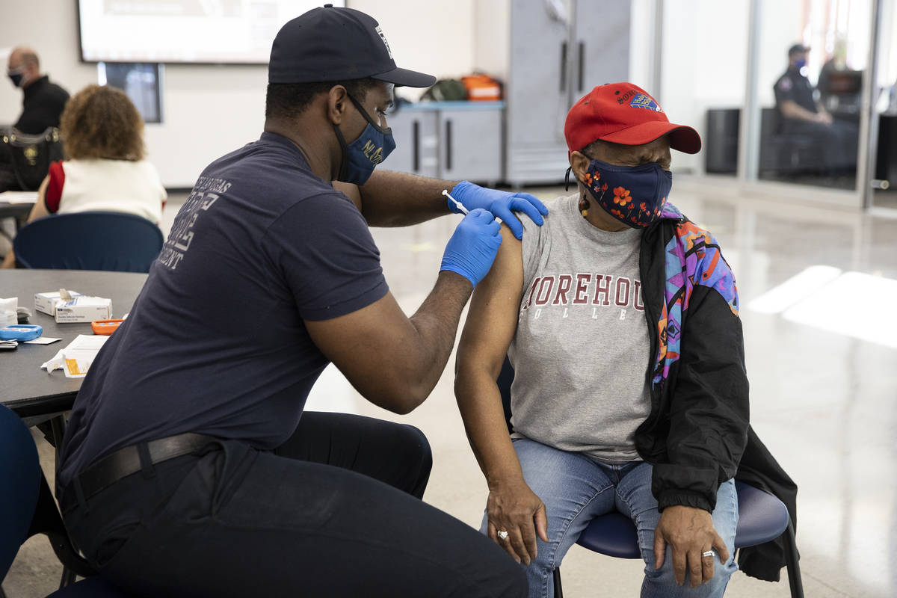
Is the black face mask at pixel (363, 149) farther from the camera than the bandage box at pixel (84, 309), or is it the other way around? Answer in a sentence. Looking at the black face mask at pixel (363, 149) and the bandage box at pixel (84, 309), the one further back is the bandage box.
